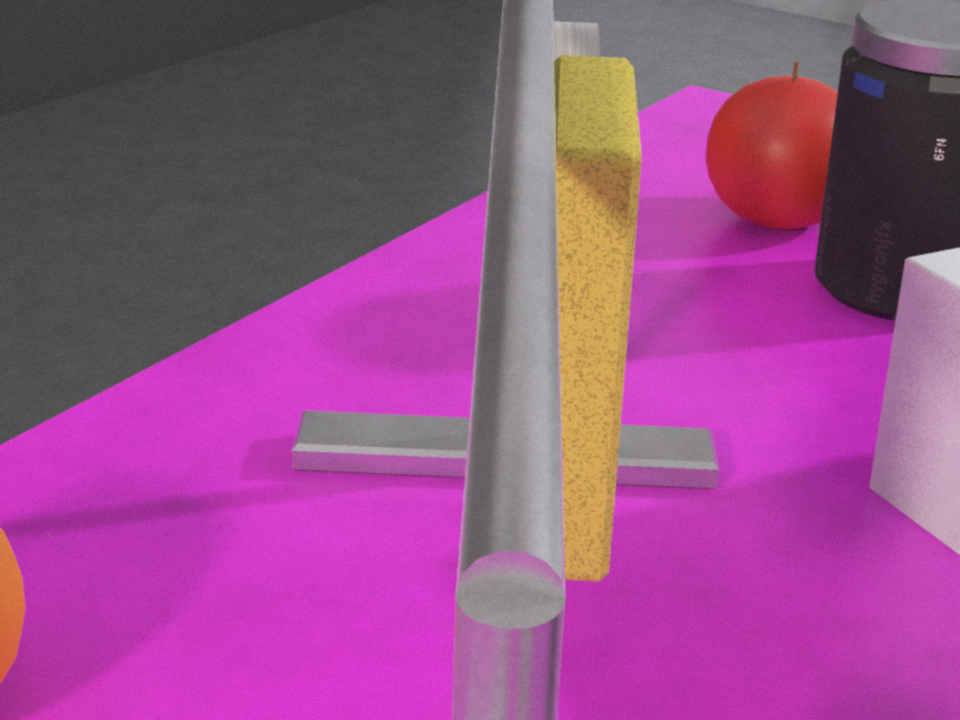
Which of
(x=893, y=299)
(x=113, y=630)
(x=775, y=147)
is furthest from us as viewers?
(x=775, y=147)

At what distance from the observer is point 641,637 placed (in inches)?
22.01

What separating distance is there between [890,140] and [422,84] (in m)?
3.107

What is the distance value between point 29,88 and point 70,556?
3.128 m

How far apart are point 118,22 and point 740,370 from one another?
3177 millimetres

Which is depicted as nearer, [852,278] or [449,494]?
[449,494]

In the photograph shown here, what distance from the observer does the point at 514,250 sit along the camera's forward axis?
25.4 centimetres

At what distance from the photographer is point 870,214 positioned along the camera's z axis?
76.5 centimetres

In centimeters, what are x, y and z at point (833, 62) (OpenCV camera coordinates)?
(83.7, -70.5, 405.1)

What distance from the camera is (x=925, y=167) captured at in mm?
744

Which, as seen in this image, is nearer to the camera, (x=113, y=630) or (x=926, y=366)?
(x=113, y=630)

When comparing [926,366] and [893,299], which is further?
[893,299]

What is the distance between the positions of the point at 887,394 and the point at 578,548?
0.896 feet

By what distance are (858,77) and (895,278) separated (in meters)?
0.092

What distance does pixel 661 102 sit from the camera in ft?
3.481

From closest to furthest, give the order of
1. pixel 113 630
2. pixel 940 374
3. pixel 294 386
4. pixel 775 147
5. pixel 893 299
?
pixel 113 630 < pixel 940 374 < pixel 294 386 < pixel 893 299 < pixel 775 147

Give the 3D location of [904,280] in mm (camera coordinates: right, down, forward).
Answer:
(151, -28, 609)

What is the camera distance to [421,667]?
54.1cm

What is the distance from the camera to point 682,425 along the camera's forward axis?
0.689 metres

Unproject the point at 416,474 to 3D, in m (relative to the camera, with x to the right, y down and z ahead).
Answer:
(-0.024, 0.043, 0.643)

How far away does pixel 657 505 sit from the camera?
633 millimetres

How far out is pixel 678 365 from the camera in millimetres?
737

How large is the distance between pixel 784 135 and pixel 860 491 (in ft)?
0.806
